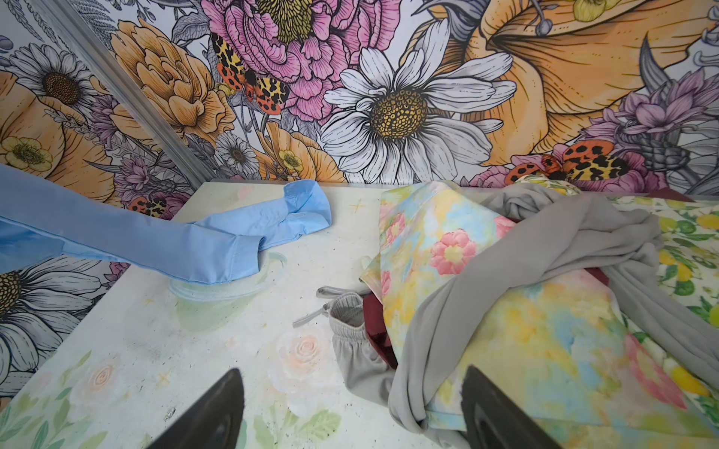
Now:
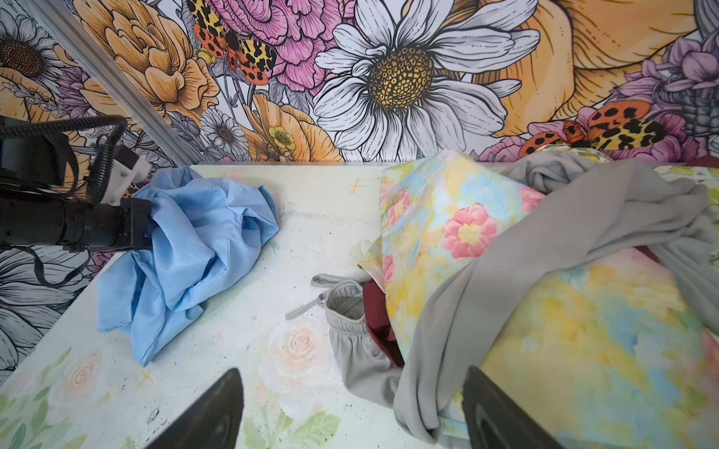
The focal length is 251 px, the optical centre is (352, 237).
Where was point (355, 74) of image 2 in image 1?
[359, 109]
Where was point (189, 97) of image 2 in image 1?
[207, 122]
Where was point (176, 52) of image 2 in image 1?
[199, 84]
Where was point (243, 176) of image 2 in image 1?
[253, 193]
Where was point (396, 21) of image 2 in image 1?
[394, 69]
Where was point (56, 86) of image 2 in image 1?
[90, 112]
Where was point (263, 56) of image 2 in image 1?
[277, 91]
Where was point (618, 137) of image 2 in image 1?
[589, 170]
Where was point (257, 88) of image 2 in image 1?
[271, 117]
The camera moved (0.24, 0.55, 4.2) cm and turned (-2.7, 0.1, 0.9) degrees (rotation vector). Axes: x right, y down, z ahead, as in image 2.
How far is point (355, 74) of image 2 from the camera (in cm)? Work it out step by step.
Same point in image 1: (359, 109)
Lens distortion: small, but non-square pixels can throw off triangulation
Estimated depth: about 39.4 cm
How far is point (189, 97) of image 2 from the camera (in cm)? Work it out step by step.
Same point in image 1: (207, 122)
Lens distortion: small, but non-square pixels can throw off triangulation
Estimated depth: about 55.7 cm
